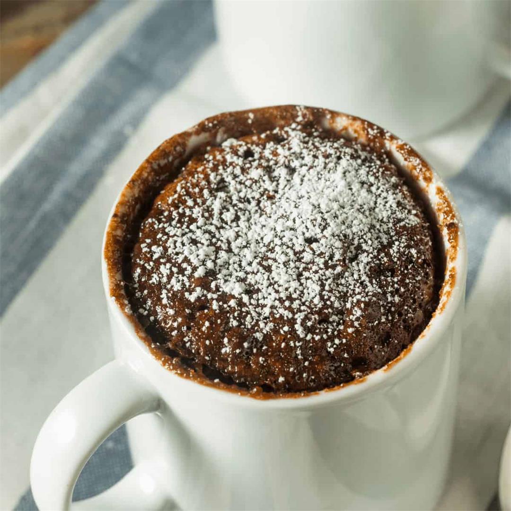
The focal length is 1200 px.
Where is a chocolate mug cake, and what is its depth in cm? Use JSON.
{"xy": [281, 257], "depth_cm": 27.4}
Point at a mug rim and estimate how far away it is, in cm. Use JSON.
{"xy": [446, 235], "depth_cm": 28.0}
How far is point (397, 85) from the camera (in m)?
0.380
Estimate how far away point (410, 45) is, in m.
0.364
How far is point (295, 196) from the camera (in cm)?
28.6
